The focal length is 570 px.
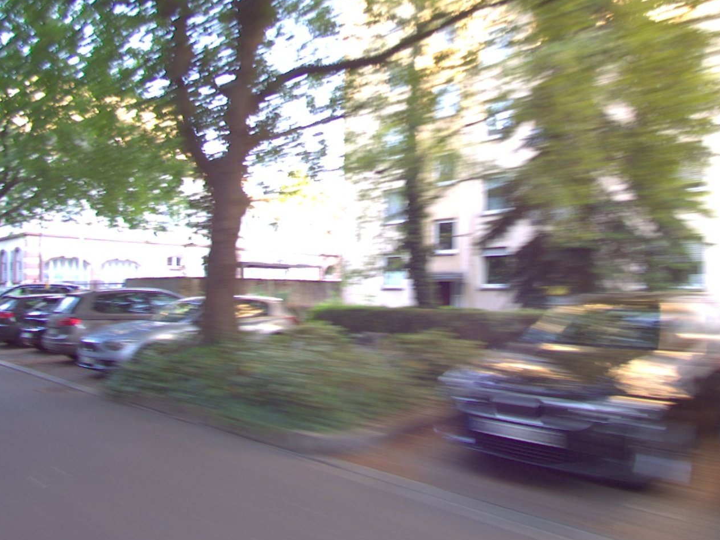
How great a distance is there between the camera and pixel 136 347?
9.85 meters

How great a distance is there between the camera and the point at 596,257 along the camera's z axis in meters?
14.5

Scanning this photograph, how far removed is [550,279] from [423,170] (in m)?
4.63

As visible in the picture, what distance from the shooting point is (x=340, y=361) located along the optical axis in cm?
1012

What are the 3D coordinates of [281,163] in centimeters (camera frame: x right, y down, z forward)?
(-168, -223, 1239)

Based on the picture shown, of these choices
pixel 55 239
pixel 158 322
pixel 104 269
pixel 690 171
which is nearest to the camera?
pixel 690 171

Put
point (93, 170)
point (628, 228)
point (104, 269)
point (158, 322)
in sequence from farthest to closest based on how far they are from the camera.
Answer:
point (104, 269) → point (93, 170) → point (628, 228) → point (158, 322)

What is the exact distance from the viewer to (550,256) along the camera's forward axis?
13.7 m

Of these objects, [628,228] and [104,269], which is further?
[104,269]

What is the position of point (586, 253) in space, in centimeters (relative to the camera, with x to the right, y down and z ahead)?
(503, -35, 1234)

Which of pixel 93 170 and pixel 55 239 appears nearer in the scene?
pixel 93 170

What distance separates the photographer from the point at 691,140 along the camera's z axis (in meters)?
6.94

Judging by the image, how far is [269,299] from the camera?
1237 cm

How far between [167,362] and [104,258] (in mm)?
31409

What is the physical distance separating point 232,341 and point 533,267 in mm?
7954

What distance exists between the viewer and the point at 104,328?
422 inches

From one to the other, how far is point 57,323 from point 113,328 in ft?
7.62

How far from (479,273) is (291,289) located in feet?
23.9

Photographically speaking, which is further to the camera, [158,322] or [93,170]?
[93,170]

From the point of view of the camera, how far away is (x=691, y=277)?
13062 mm

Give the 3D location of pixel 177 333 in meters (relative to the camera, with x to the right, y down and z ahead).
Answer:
(-3.26, 1.11, 10.35)

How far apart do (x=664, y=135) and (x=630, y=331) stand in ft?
9.10

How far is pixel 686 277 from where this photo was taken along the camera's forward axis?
1307 centimetres
